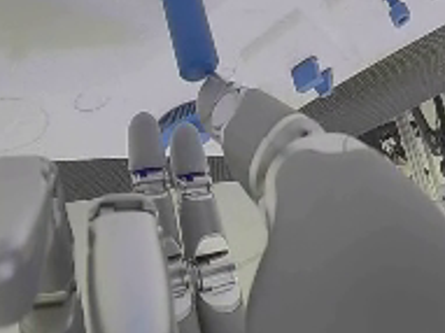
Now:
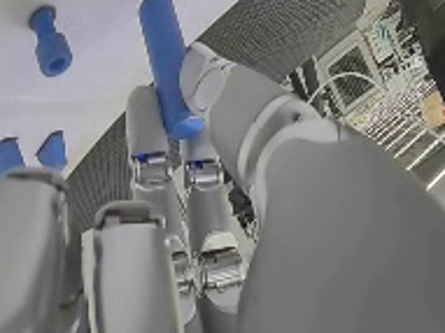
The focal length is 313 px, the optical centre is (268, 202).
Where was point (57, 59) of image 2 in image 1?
[399, 14]
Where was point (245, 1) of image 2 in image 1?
out of view
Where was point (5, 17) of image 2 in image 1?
out of view
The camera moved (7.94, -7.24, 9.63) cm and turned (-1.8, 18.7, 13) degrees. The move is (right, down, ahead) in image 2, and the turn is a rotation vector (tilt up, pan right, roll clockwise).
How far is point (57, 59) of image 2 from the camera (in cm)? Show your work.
Match in image 1: (399, 14)
Lens distortion: too large to triangulate
Depth by eye: about 9.8 cm
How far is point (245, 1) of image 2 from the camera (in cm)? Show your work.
Match in image 1: out of view, so can't triangulate
Depth by eye: about 22.3 cm
